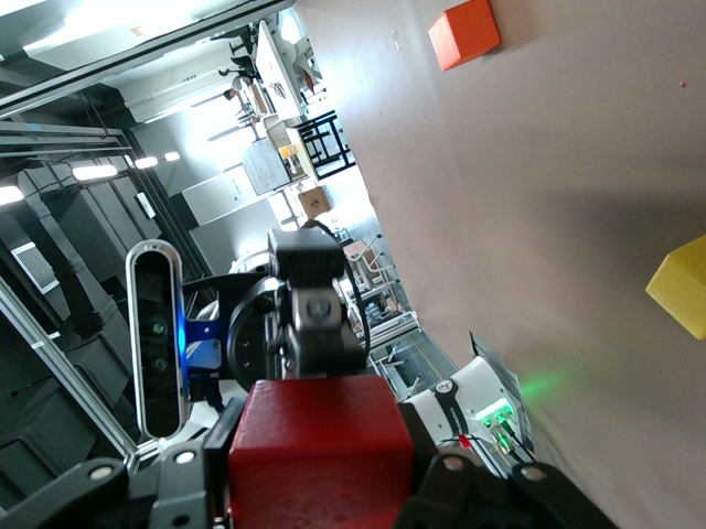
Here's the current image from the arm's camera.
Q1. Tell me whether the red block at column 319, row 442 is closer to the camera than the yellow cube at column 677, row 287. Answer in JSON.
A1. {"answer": true}

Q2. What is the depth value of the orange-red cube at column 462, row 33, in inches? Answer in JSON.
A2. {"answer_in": 16.9}

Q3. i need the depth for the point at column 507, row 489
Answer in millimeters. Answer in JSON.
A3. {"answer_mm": 108}

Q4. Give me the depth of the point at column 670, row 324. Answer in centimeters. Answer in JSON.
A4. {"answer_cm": 38.3}

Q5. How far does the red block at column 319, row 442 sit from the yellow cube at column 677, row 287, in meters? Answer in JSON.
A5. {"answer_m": 0.292}

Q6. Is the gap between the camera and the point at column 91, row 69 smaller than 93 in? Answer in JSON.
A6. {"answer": true}

